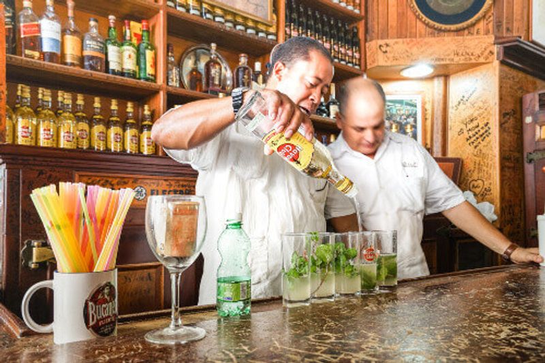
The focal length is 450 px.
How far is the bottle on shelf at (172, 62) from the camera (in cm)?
237.5
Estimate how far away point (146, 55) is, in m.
2.223
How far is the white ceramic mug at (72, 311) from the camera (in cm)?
65.2
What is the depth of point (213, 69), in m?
2.533
